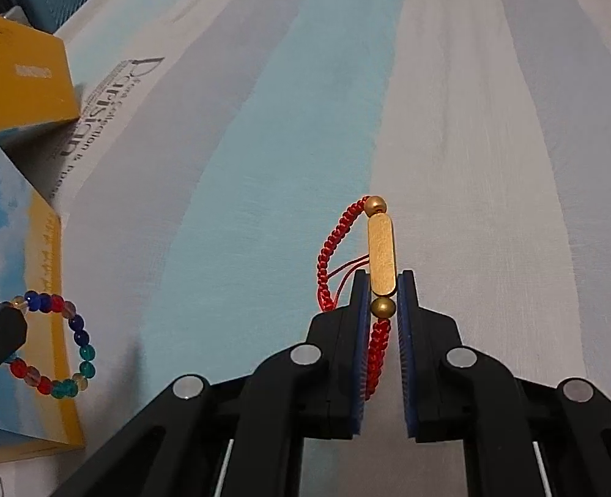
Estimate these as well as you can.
i need the depth for the spot at <288, 406> ~68mm.
How far does the spot at <278, 102> lie from the point of view of this shot? ~355mm.
how much further is the spot at <364, 38> than the spot at <330, 179> from the cam ~103mm.
